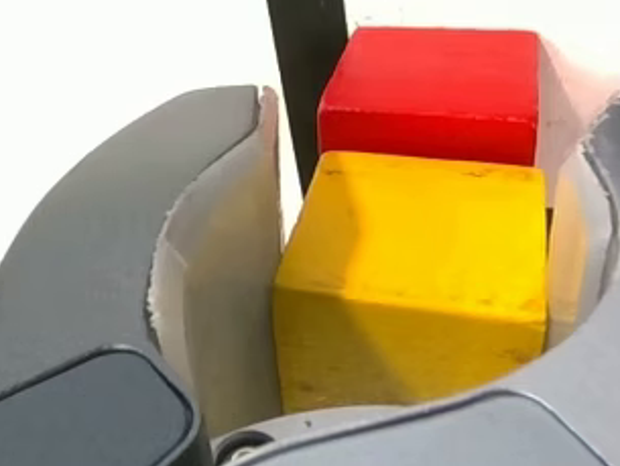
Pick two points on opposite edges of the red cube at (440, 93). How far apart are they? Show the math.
Actual span ≈ 3.9 cm
Endpoints: (325, 89), (538, 98)
Apparent span = √((538 − 325)² + (98 − 89)²) = 213 px
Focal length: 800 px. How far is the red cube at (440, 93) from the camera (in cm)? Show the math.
Distance = focal length × actual span ÷ apparent span = 800 × 3.9 ÷ 213 = 14.6 cm
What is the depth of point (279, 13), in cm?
18.6
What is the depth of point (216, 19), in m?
0.191
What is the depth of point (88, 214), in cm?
9.2
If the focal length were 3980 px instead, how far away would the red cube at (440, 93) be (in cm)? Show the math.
Distance = focal length × actual span ÷ apparent span = 3980 × 3.9 ÷ 213 = 72.9 cm
